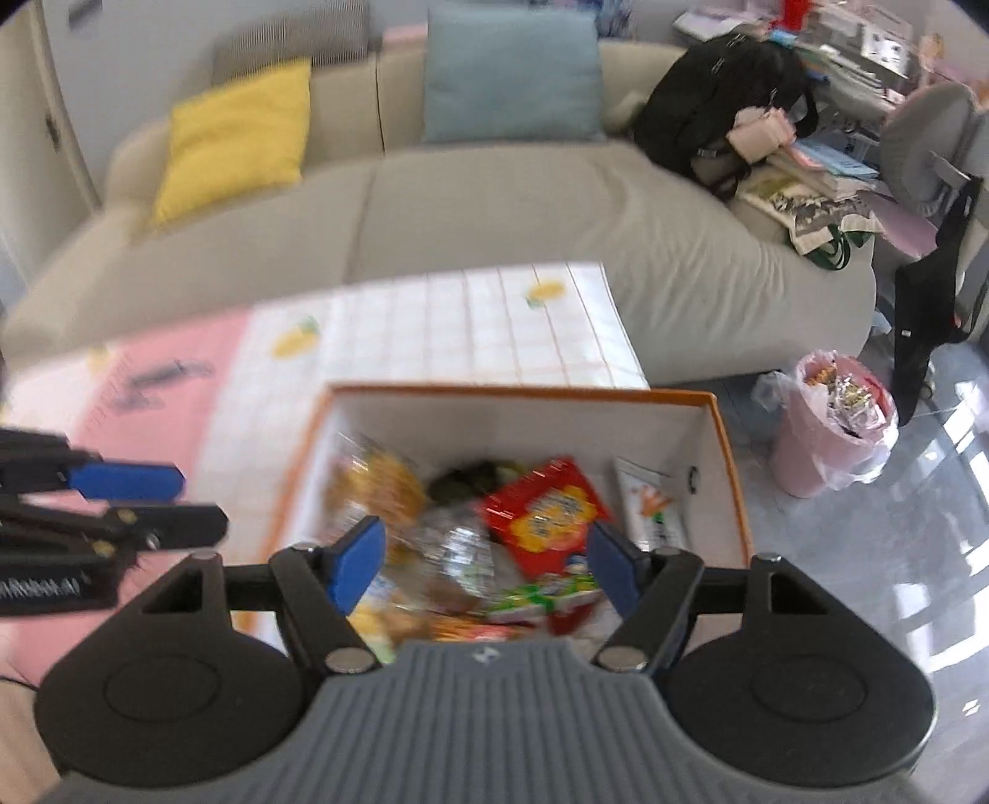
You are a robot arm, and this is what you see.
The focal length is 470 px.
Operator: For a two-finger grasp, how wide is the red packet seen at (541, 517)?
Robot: To grasp the red packet seen at (541, 517), the gripper must open about 3.2 inches.
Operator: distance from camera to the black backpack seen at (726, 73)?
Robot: Relative to the camera, the black backpack seen at (726, 73) sits at a depth of 25.6 inches.
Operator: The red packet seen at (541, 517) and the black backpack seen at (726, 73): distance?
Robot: From the red packet seen at (541, 517) to the black backpack seen at (726, 73) it is 37.0 inches.
